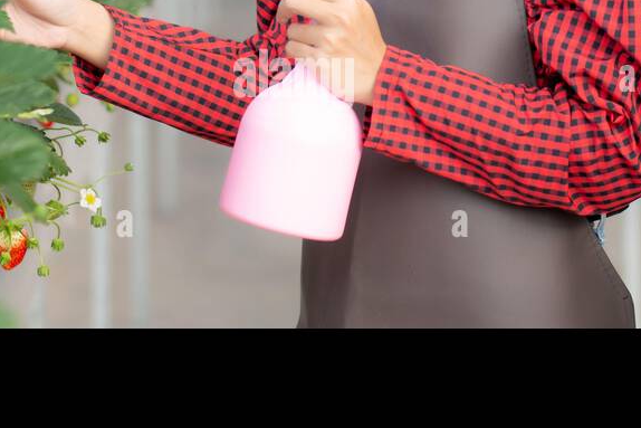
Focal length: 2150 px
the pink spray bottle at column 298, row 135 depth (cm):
174
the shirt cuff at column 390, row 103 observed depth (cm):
181
